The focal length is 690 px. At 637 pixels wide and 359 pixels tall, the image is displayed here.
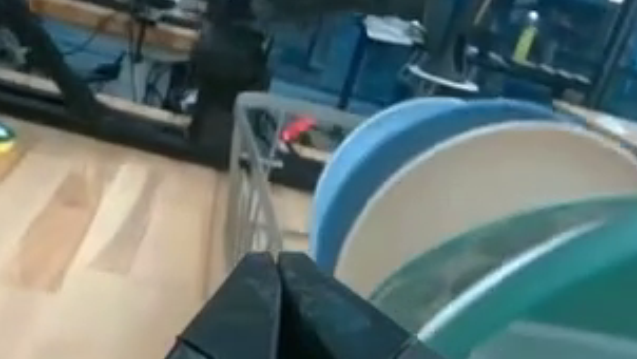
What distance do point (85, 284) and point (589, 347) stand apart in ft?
1.11

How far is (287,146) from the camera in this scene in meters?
0.82

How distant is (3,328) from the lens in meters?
0.39

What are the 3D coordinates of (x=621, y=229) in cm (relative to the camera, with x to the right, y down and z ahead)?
(7.7, 1.3, 18.7)

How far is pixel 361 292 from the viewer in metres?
0.39

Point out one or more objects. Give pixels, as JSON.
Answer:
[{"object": "rack", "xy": [252, 195]}]

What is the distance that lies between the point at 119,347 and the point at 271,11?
29.5cm

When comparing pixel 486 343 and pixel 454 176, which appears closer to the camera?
pixel 486 343

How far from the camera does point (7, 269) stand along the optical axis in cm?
44.4

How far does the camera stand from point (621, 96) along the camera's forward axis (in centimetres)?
436.0

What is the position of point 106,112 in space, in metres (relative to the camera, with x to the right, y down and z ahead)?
(-0.244, -0.077, 0.768)

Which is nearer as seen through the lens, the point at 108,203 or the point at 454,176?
the point at 454,176

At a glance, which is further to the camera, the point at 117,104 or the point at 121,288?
the point at 117,104

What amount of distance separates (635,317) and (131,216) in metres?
0.45

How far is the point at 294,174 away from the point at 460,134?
1.363 ft

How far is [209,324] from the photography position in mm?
79

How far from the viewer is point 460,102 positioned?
428mm

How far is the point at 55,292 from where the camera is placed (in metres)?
0.44
